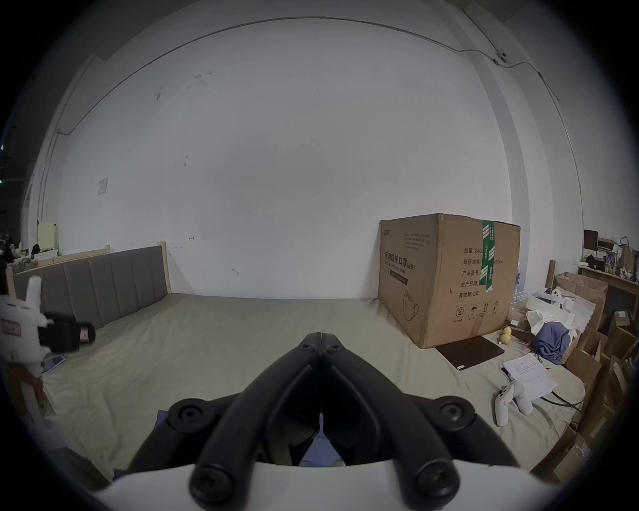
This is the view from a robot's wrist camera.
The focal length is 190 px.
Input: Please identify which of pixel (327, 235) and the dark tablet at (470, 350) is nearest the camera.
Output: The dark tablet at (470, 350)
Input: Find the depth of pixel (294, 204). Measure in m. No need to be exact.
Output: About 1.11 metres
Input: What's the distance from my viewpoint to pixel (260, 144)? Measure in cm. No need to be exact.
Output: About 105 centimetres
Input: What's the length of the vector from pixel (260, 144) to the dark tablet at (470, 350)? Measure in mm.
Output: About 1542 millimetres
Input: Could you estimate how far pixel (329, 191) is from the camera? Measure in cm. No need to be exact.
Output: About 111 centimetres
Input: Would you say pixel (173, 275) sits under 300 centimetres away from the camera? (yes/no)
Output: Yes
